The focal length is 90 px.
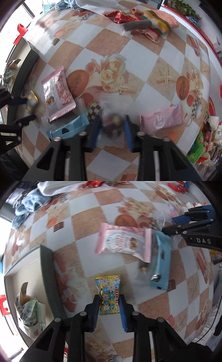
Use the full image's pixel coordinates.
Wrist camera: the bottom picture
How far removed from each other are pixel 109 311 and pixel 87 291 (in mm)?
44

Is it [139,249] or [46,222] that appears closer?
[139,249]

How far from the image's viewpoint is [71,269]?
0.416 feet

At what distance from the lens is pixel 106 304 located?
0.118m

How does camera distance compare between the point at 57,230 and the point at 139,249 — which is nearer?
the point at 139,249

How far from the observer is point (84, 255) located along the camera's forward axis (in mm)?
127

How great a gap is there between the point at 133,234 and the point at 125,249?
0.088 ft

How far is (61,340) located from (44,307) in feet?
0.190

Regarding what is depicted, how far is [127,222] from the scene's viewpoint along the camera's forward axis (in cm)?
12.7

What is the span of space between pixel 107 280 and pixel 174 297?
0.133 m

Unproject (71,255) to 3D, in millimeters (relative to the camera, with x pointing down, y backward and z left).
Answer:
(-34, -127, 61)

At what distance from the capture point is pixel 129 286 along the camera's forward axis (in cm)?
12.6

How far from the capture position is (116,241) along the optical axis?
108mm

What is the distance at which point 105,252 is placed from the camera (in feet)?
0.390

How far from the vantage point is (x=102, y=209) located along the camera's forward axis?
0.129 meters

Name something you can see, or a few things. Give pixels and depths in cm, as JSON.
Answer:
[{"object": "desk", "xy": [86, 218], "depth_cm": 12.8}, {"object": "tray", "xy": [48, 270], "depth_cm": 10.6}, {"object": "gold floral candy packet", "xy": [108, 292], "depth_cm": 11.7}]

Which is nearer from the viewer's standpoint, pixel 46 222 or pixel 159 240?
pixel 159 240

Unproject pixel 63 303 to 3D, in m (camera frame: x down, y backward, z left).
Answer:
(0.047, -0.126, 0.077)
